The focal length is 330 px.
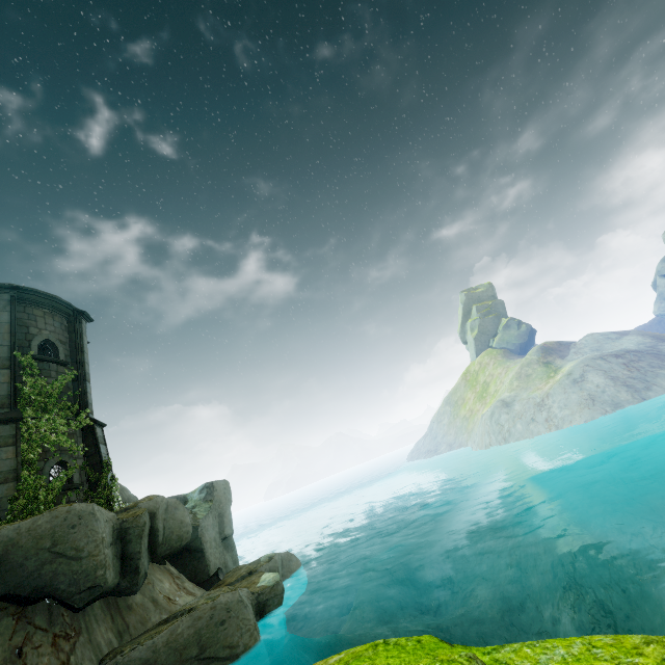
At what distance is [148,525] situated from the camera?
12336mm

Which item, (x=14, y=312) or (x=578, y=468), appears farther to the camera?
(x=578, y=468)

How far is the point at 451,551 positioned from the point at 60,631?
1034 inches

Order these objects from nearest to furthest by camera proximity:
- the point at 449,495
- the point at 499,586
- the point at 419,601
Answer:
the point at 499,586 → the point at 419,601 → the point at 449,495

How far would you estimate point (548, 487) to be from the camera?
23.1 m

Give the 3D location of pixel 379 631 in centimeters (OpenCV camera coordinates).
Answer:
(269, 1703, 1895)

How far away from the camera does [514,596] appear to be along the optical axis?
1959 cm

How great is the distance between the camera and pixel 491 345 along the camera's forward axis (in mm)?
58062

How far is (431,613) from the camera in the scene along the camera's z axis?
75.5 feet

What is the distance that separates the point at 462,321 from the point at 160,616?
208 ft

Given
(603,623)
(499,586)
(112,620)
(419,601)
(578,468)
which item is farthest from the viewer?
(419,601)

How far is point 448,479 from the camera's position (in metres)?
44.5

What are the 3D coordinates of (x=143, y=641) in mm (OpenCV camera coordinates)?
(-4830, 7917, 8516)

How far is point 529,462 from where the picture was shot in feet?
91.7

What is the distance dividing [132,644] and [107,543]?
8.92 feet

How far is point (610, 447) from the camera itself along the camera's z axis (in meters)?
22.4

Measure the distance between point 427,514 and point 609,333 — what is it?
28.4 m

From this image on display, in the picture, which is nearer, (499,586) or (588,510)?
(588,510)

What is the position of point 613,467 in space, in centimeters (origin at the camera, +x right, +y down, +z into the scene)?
(1791, 857, 2119)

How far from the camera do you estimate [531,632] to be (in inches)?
703

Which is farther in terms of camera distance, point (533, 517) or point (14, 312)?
point (533, 517)

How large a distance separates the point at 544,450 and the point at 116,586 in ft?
97.1

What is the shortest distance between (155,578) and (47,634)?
343 cm
